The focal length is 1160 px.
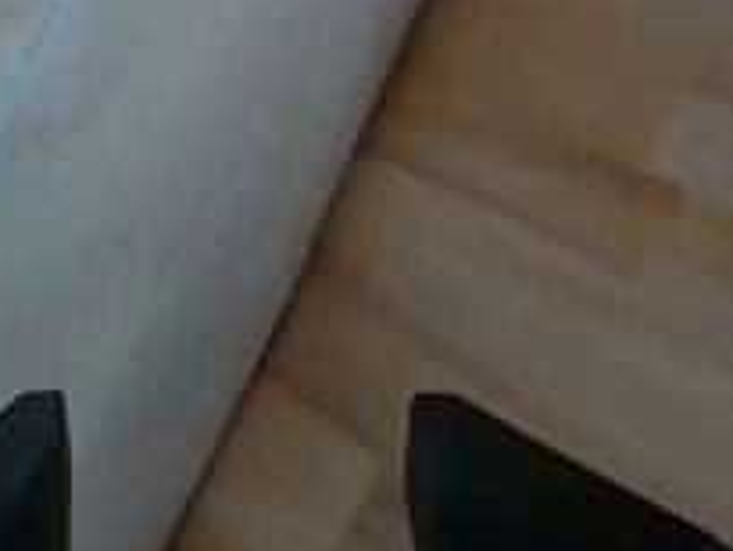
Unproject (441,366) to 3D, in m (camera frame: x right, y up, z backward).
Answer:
(0.018, -0.024, -0.316)

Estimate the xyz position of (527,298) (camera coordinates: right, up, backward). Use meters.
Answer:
(0.039, -0.006, -0.313)

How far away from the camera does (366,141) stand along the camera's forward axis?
345mm

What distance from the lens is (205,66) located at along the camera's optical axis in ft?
1.086

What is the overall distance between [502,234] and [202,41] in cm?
10.0

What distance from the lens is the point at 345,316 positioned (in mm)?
330

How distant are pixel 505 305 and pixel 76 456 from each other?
0.392 ft

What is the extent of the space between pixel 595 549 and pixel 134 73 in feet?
0.931

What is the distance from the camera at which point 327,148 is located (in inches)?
13.13

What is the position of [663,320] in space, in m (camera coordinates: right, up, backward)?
(0.069, -0.010, -0.299)

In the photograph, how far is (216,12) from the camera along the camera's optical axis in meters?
0.334

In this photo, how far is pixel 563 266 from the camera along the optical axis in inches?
12.27

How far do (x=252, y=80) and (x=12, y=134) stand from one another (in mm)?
81

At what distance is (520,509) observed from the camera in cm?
8.6

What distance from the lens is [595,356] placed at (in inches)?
11.90

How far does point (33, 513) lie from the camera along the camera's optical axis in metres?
0.081

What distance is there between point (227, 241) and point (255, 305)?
0.064ft

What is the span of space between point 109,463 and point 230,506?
37 mm
